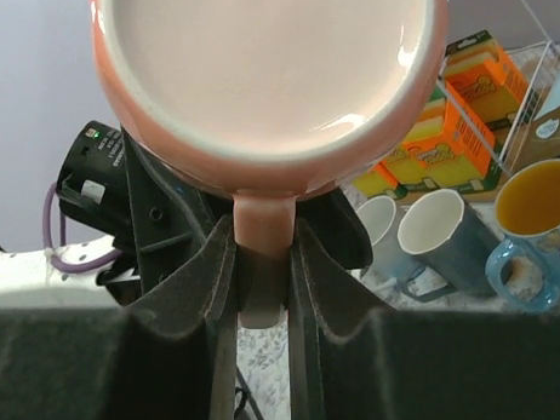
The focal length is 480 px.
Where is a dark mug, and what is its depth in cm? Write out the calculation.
Pixel: (441, 232)
Edges: (419, 200), (486, 295)
Apparent size = √((486 - 419)² + (295 - 200)²) = 116 px
True size ≈ 12.5 cm
Distance = focal length · true size / apparent size = 480 · 12.5 / 116 = 51.7 cm
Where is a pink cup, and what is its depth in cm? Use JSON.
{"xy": [268, 27], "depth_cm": 9.7}
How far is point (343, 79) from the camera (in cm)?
9.6
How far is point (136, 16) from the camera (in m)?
0.097
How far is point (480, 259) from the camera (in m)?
0.490
